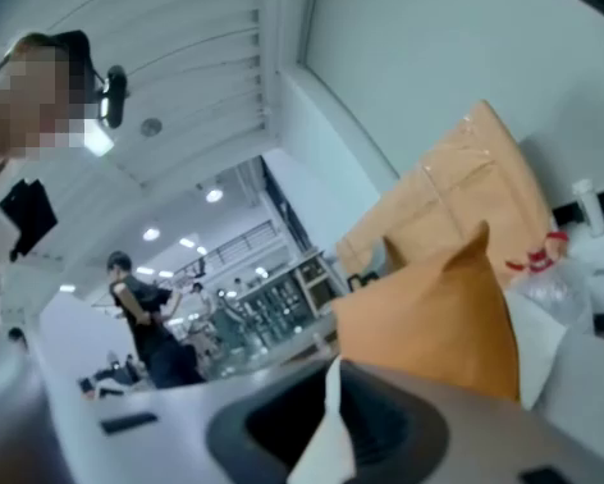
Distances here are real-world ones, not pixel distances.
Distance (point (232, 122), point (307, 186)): 1.2 m
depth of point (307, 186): 2.4 m
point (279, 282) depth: 2.6 m
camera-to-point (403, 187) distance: 1.0 m
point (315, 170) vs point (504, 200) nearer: point (504, 200)
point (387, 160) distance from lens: 1.3 m
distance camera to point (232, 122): 2.2 m
